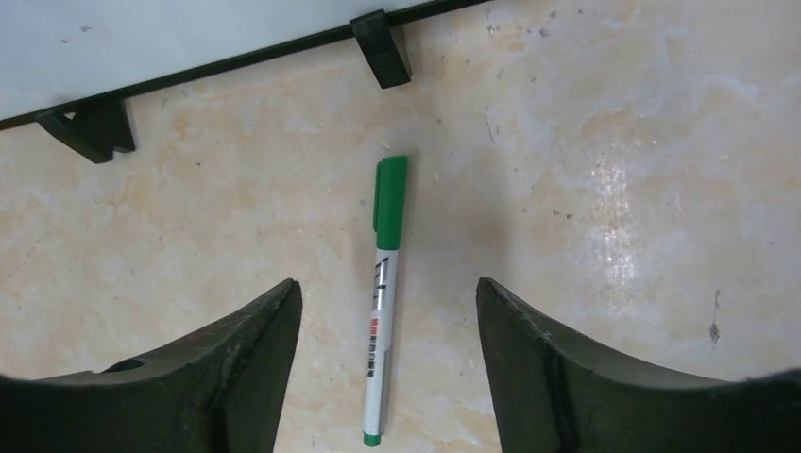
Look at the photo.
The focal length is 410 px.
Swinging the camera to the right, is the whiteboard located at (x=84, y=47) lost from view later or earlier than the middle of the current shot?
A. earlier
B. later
A. earlier
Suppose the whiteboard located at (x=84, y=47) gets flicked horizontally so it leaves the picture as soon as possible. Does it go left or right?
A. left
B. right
A. left
